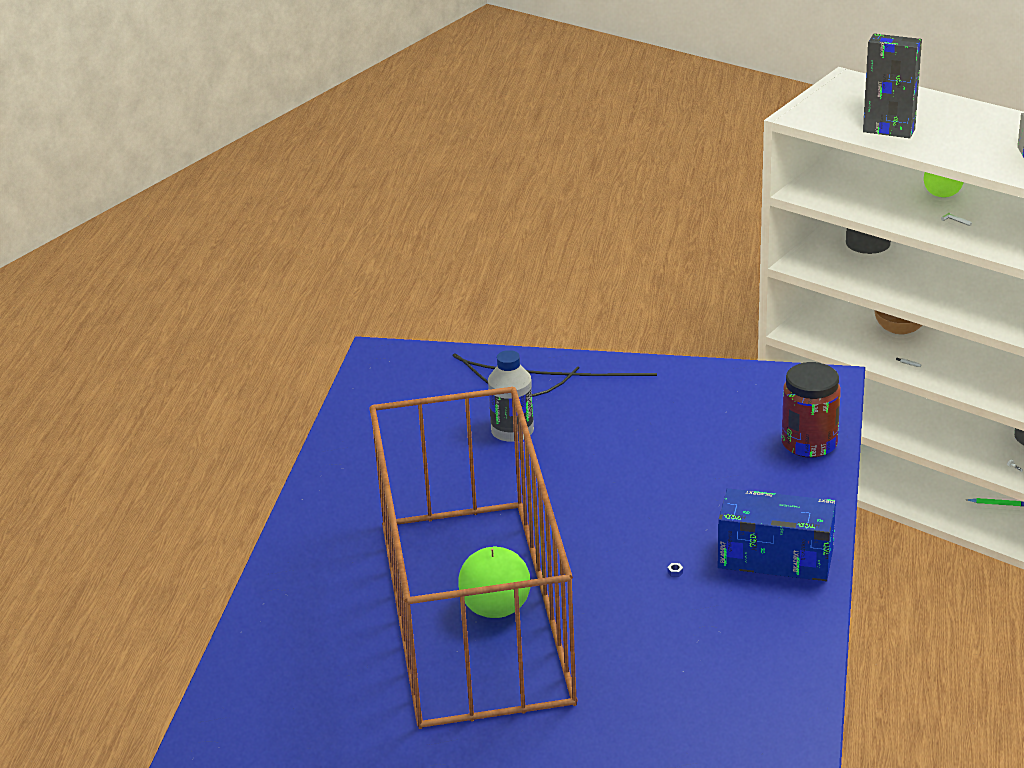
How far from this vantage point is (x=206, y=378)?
441.7 centimetres

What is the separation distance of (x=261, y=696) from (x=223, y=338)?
2.520 metres

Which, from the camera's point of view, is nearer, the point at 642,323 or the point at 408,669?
the point at 408,669

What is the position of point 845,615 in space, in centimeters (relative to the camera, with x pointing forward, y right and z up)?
(218.5, 38.4, -26.7)

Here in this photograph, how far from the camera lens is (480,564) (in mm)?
2176

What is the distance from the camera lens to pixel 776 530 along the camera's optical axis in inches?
87.15

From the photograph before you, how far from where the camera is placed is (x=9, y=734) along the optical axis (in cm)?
345.0

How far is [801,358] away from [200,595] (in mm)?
1337

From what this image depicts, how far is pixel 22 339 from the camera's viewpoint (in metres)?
4.604

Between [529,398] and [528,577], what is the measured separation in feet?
1.178

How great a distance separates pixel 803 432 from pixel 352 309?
7.764 feet

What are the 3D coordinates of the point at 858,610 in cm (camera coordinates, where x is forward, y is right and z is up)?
(362.0, 66.2, -43.3)

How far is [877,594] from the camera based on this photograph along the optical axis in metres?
3.657

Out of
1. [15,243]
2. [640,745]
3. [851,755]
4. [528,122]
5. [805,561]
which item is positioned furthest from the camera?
[528,122]

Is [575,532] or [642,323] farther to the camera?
[642,323]

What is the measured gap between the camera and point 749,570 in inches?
88.83

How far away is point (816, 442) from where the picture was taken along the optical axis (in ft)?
7.953
